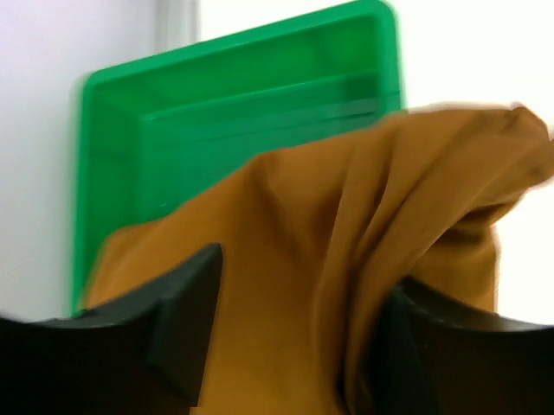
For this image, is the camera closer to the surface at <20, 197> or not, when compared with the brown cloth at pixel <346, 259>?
no
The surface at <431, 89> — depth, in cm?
About 23.1 cm.
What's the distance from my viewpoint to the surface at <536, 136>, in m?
Close to 0.107 m.
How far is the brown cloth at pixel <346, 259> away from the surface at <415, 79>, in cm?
Just about 17.8 cm.
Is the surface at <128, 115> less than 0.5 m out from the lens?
yes
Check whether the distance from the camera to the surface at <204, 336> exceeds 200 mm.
no
